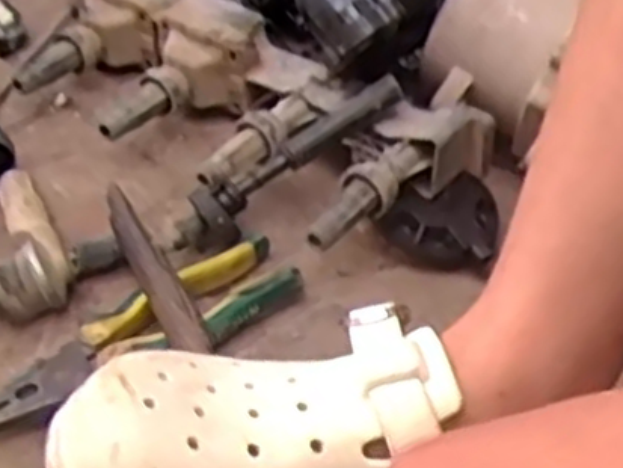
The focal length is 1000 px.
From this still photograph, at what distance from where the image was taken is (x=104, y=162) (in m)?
0.648

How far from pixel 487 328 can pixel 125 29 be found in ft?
1.252

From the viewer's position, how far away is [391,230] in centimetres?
60.4

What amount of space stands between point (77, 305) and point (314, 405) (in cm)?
20.5

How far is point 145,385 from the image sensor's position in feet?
1.303

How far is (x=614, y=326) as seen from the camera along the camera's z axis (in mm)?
396

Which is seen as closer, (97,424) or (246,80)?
(97,424)

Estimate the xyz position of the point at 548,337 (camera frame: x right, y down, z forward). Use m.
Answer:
(0.094, 0.041, 0.400)

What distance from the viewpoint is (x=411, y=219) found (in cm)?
60.6

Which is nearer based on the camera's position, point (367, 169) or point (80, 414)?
point (80, 414)

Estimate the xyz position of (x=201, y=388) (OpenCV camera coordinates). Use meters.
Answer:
(-0.045, 0.063, 0.405)

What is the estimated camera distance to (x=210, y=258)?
0.571 m

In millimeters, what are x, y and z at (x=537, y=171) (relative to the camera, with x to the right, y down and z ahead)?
(89, -25, 395)

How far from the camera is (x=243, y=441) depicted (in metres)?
0.387

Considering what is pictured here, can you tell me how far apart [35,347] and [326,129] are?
21.4cm

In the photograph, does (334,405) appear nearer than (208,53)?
Yes

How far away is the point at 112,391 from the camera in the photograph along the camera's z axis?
0.386 metres

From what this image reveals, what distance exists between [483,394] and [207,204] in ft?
0.794

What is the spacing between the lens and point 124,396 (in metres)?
0.384

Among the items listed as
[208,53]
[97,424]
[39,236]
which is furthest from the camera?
[208,53]

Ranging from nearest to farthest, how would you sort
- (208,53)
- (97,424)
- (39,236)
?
(97,424), (39,236), (208,53)

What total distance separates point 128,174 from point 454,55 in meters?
0.222

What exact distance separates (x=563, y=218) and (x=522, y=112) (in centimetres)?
25.7
